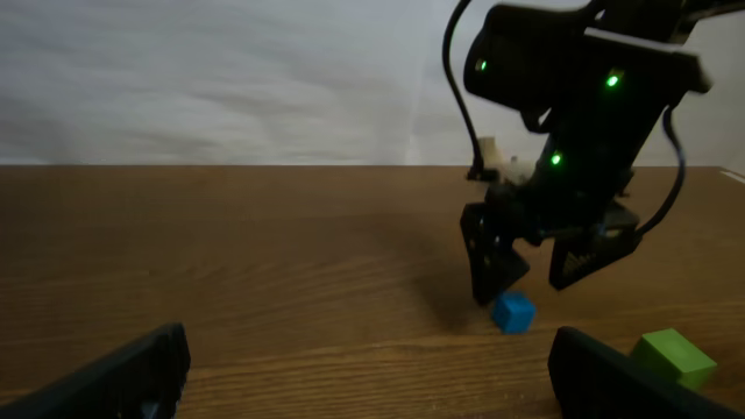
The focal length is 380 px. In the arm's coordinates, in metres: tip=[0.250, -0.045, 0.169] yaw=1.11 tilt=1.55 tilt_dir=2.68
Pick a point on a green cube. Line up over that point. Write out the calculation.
Green cube: pixel (666, 354)
Spot straight below the gripper: below the picture
Offset right in the picture ~ 0.147 m
Offset up in the picture ~ 0.068 m
Picture right, in the arm's axes = (cos(yaw), sin(yaw)) = (cos(1.11), sin(1.11)) = (0.445, 0.896)
Picture up, in the arm's axes = (-sin(yaw), cos(yaw)) = (-0.896, 0.445)
Move = offset right * picture right + offset up * picture up = 0.147 * (0.445, 0.896) + 0.068 * (-0.896, 0.445) = (0.004, 0.162) m
Goal = tip + move = (0.250, -0.045) + (0.004, 0.162) = (0.254, 0.117) m
Distance to move = sqrt(0.004**2 + 0.162**2) = 0.162 m
Already lined up (within 0.02 m)? 0.162 >= 0.02, so no
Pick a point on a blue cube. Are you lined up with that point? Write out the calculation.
Blue cube: pixel (513, 313)
Spot straight below the gripper: below the picture
Offset right in the picture ~ 0.140 m
Offset up in the picture ~ 0.198 m
Picture right, in the arm's axes = (cos(yaw), sin(yaw)) = (cos(1.11), sin(1.11)) = (0.445, 0.896)
Picture up, in the arm's axes = (-sin(yaw), cos(yaw)) = (-0.896, 0.445)
Move = offset right * picture right + offset up * picture up = 0.140 * (0.445, 0.896) + 0.198 * (-0.896, 0.445) = (-0.115, 0.214) m
Goal = tip + move = (0.250, -0.045) + (-0.115, 0.214) = (0.135, 0.169) m
Distance to move = sqrt((-0.115)**2 + 0.214**2) = 0.243 m
Lined up (within 0.02 m)? 0.243 >= 0.02, so no
